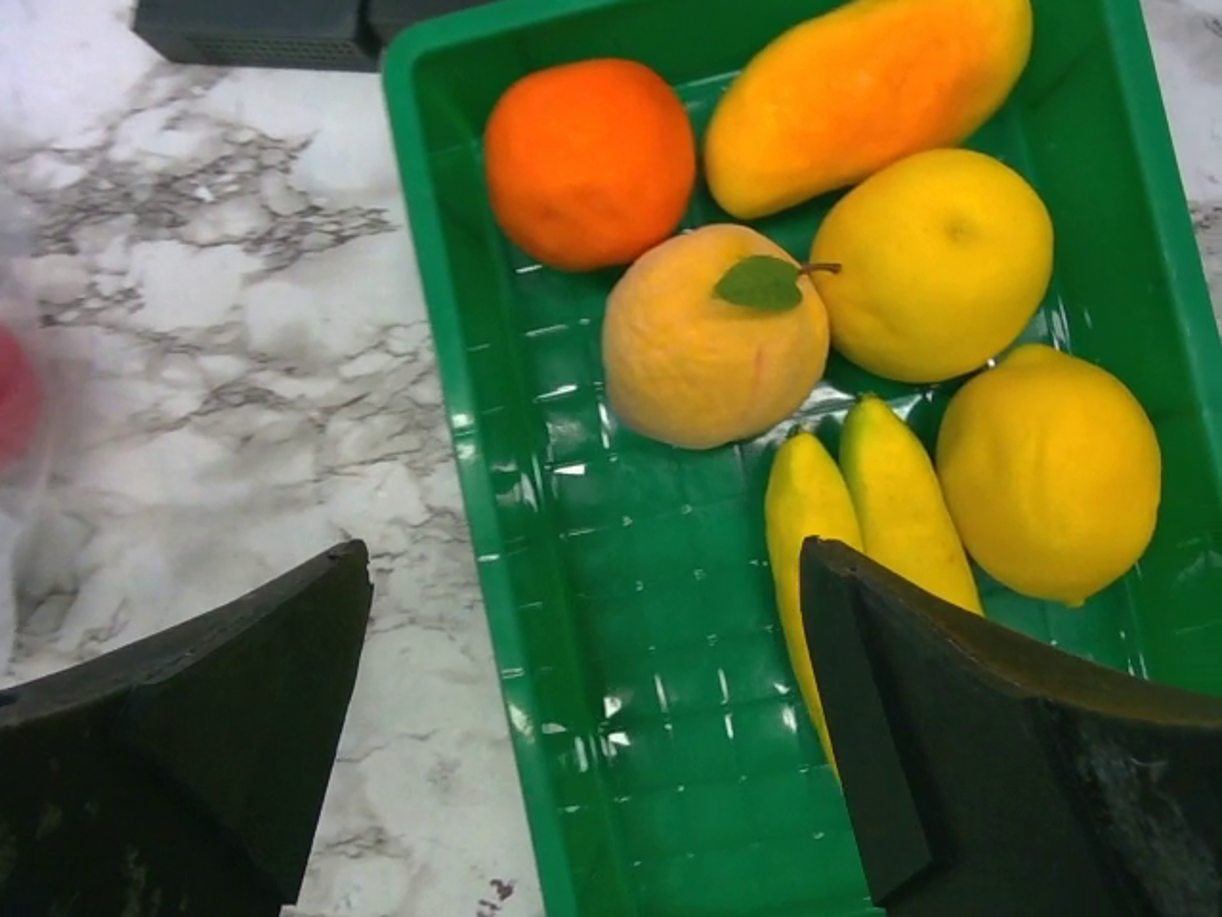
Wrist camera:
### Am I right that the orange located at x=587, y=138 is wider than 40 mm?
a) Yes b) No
a

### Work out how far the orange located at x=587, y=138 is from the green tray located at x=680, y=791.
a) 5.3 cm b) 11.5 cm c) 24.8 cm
c

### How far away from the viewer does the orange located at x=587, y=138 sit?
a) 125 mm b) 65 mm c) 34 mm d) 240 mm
d

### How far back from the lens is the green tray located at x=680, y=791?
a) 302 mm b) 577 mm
a

